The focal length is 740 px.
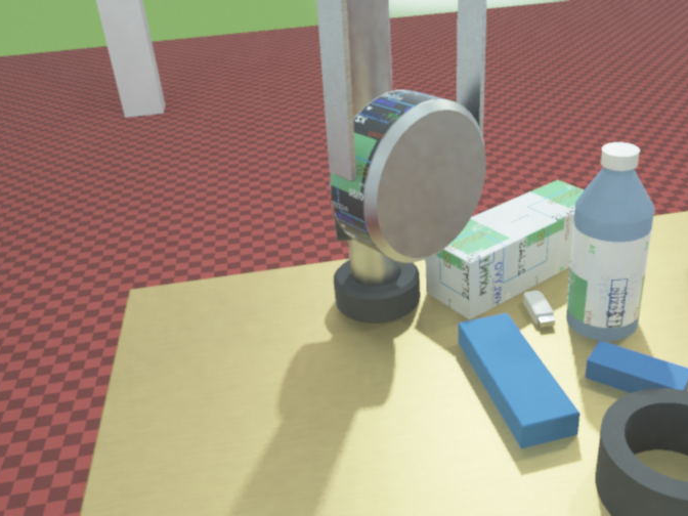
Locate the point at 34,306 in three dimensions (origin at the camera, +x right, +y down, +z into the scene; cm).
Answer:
(-86.9, 13.6, 212.7)

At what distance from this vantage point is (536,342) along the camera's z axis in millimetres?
680

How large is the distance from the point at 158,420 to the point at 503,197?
199.6cm

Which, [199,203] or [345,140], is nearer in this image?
[345,140]

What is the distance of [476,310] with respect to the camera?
2.362ft

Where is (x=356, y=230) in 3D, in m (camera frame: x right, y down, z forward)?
(0.006, -0.014, 0.367)

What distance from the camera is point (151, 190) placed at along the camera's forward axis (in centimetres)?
275.4

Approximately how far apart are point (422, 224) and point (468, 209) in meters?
0.03

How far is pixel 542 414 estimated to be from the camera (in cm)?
56.4

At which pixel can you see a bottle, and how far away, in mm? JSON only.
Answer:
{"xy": [609, 249], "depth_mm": 625}

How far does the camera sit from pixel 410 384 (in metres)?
0.65

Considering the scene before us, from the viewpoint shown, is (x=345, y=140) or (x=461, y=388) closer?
(x=345, y=140)

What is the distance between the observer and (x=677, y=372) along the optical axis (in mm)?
597

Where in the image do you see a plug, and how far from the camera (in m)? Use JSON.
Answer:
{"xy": [539, 308], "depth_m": 0.705}

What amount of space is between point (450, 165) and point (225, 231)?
209.9cm

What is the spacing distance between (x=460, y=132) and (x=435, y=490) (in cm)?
29.2

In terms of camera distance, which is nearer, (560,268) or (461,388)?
(461,388)

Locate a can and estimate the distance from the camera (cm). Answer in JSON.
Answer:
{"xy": [411, 175], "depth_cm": 35.6}

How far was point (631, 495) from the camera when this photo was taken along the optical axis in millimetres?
479

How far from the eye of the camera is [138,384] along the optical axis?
681 mm
